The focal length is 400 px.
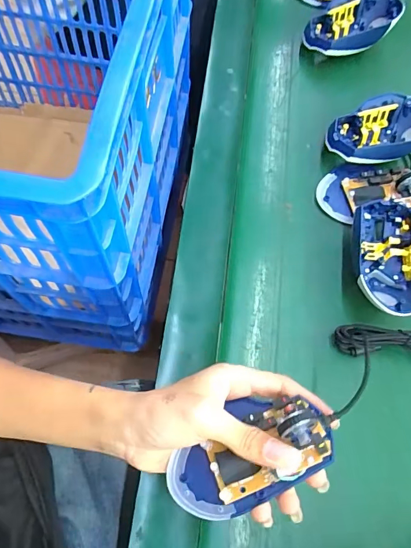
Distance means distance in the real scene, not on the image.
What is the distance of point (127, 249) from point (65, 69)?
1.576 ft

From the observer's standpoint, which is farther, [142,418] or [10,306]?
[10,306]

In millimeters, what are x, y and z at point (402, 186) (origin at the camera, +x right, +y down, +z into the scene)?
(204, -90, 422)

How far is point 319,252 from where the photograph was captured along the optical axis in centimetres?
41.3

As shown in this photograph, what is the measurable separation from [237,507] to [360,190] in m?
0.331

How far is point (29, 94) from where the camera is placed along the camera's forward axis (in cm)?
76.6

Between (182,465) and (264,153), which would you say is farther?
(264,153)

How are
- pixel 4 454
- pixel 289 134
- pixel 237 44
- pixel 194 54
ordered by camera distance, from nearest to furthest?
pixel 4 454, pixel 289 134, pixel 237 44, pixel 194 54

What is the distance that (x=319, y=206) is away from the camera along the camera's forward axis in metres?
0.429

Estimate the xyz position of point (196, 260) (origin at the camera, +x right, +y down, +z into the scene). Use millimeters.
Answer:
(-9, -13, 397)

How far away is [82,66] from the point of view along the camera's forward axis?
70.7cm

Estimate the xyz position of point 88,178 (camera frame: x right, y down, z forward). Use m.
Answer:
(-0.075, -0.061, 0.262)

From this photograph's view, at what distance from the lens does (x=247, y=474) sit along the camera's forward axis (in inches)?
10.08

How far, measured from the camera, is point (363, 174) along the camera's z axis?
1.420ft

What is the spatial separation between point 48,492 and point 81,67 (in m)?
0.661

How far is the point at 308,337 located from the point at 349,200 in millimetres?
158

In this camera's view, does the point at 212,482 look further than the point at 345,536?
No

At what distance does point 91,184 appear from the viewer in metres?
0.259

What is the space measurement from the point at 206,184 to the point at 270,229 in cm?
8.3

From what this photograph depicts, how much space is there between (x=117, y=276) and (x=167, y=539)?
0.235 m

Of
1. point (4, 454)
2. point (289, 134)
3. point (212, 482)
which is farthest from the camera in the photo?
point (289, 134)

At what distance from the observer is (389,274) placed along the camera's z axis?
388mm

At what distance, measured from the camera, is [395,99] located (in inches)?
17.59
